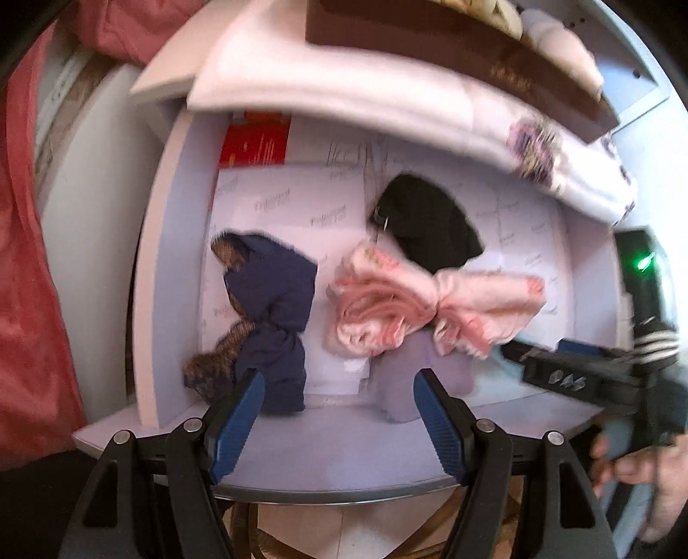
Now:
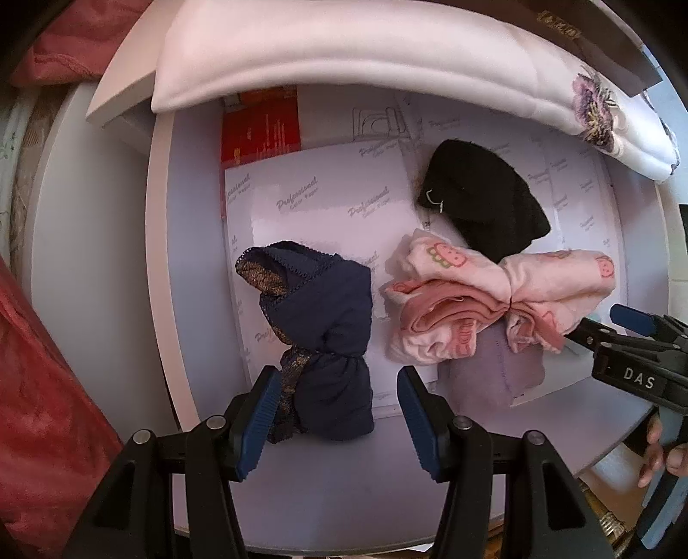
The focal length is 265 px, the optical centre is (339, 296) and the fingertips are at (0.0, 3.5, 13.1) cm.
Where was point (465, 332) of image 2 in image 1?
[393, 326]
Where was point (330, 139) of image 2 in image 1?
[308, 161]
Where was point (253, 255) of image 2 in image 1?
[227, 236]
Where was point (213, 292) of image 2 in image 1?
[188, 267]
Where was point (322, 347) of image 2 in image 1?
[267, 318]
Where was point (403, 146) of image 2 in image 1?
[366, 175]
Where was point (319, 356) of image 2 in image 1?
[263, 326]
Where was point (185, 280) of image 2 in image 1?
[168, 251]
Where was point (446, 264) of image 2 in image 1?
[380, 265]
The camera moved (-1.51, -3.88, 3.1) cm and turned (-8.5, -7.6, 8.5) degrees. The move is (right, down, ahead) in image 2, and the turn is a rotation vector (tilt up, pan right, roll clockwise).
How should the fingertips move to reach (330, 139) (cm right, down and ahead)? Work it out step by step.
Same point in image 1: (308, 161)
Lens distortion: noticeable, but triangulation still works here
With the camera's turn undone = (308, 161) rotated by (8.5, 7.6, -8.5) degrees = (318, 113)
Disparity in y = 113 - 139 = -26 px
Pixels from centre = 113 - 296 = -183 px
Depth = (focal length · move down - pixels from centre · move ahead) / disparity = (265 · (-3.88) - (-183) · 3.1) / (-26) = (-1028.2 - (-567.3)) / (-26) = -460.9 / (-26) = 17.7 cm
Right of the camera ≈ -0.7 cm
Down from the camera ≈ -11.9 cm
Offset = (right, down, depth) - fingertips = (-0.7, -11.9, 17.7) - (0.0, 3.5, 13.1) = (-0.7, -15.4, 4.6) cm
Would closing now pinch that exact spot? no
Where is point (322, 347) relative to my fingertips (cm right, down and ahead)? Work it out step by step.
Same point in image 1: (267, 318)
Lens distortion: small
With the camera's turn undone = (267, 318) rotated by (8.5, 7.6, -8.5) degrees = (305, 286)
Disparity in y = 286 - 347 = -61 px
Pixels from centre = 286 - 296 = -10 px
Depth = (focal length · move down - pixels from centre · move ahead) / disparity = (265 · (-3.88) - (-10) · 3.1) / (-61) = (-1028.2 - (-31)) / (-61) = -997.2 / (-61) = 16.3 cm
Right of the camera = (x - centre x) · depth / focal length = (322 - 339) · 16.3 / 265 = -1.0 cm
Down from the camera = (y - centre y) · depth / focal length = (347 - 296) · 16.3 / 265 = 3.1 cm
Offset = (right, down, depth) - fingertips = (-1.0, 3.1, 16.3) - (0.0, 3.5, 13.1) = (-1.0, -0.4, 3.2) cm
Would closing now pinch that exact spot? no
